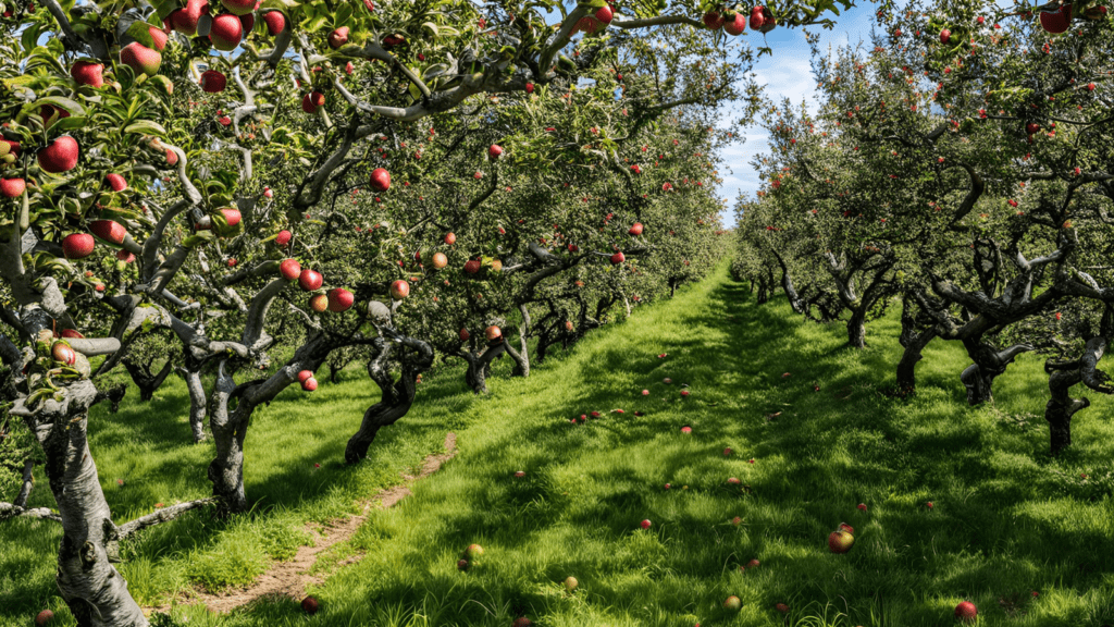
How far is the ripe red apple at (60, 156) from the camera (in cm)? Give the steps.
Opposite edges: (37, 153), (78, 153)
Physical size ≈ 17.3 cm
Size in the image = 78 − 37 = 41 px
Focal length ≈ 550 px
Depth = focal length × physical size / size in the image = 550 × 17.3 / 41 = 232.1 cm
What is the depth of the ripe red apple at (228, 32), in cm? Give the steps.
Opposite edges: (227, 13), (226, 50)
Physical size ≈ 14.5 cm
Size in the image = √((227 − 226)² + (50 − 13)²) = 37 px
Depth = focal length × physical size / size in the image = 550 × 14.5 / 37 = 215.5 cm
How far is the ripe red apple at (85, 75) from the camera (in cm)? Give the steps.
Opposite edges: (70, 73), (103, 73)
Physical size ≈ 14.3 cm
Size in the image = 103 − 70 = 33 px
Depth = focal length × physical size / size in the image = 550 × 14.3 / 33 = 238.3 cm
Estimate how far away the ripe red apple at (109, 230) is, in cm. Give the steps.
Opposite edges: (90, 223), (124, 236)
Physical size ≈ 18.6 cm
Size in the image = √((124 − 90)² + (236 − 223)²) = 36 px
Depth = focal length × physical size / size in the image = 550 × 18.6 / 36 = 284.2 cm
